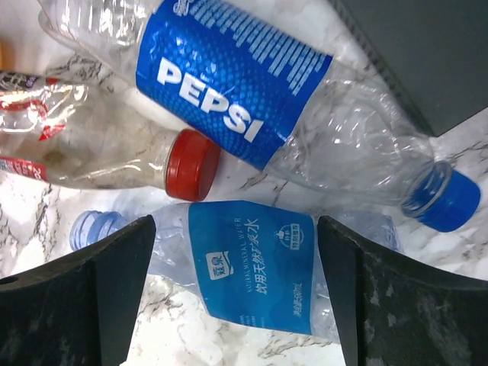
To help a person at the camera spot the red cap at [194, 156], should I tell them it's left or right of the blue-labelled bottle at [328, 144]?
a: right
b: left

b

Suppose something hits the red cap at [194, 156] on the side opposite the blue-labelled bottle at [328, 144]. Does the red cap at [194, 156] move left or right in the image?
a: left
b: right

b

